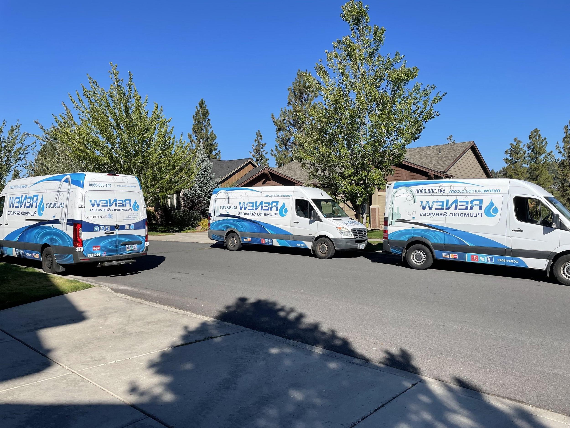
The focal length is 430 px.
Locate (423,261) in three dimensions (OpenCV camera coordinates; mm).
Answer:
(3991, 1355, 12242)

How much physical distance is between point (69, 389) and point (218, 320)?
2.87 m

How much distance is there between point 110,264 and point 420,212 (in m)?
8.57

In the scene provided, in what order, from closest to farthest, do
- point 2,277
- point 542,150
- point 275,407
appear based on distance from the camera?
point 275,407
point 2,277
point 542,150

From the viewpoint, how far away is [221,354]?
5.26 meters

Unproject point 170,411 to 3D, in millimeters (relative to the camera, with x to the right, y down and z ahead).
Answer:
(-1026, 1773, 3832)

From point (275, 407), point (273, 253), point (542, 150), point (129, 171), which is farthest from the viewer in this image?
point (542, 150)

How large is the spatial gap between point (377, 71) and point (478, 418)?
15242 mm

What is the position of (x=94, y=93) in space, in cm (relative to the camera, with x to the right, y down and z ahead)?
(-1060, -667, 2366)

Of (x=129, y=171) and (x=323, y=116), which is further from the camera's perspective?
(x=129, y=171)

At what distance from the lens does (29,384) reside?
4383 mm

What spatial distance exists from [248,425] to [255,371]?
1.11 metres

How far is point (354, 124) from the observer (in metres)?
16.8

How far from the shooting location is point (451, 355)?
5309 mm

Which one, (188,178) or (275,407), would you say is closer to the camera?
(275,407)

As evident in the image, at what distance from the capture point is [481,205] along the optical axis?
11.3 meters

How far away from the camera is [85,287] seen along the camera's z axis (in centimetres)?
922

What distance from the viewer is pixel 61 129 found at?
2481 centimetres

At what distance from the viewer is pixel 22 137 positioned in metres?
27.1

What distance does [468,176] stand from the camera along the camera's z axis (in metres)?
27.0

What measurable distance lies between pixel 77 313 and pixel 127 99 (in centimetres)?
1959

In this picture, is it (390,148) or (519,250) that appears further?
(390,148)

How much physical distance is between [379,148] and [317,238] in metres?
4.50
